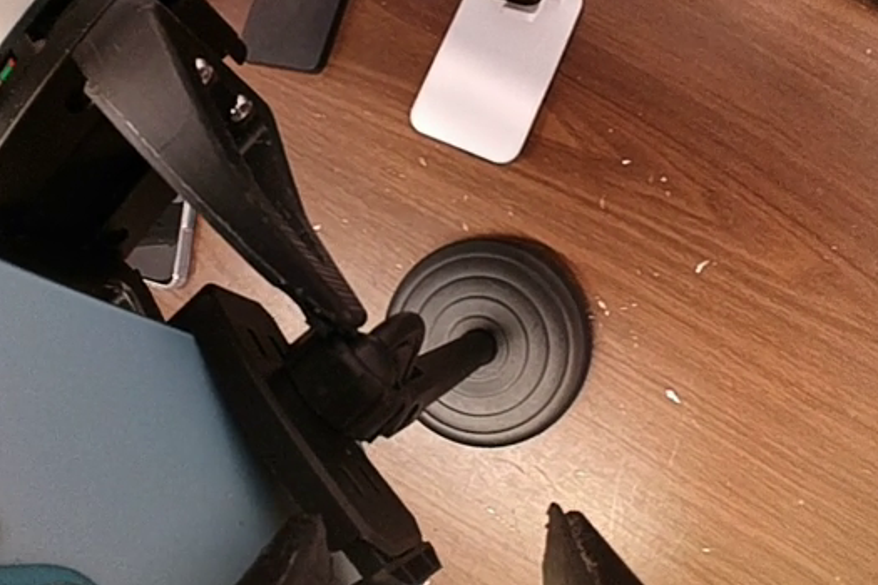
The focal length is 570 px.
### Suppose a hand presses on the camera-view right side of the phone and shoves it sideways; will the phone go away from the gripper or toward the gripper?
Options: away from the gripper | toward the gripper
away from the gripper

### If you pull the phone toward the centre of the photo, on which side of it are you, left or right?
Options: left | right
right

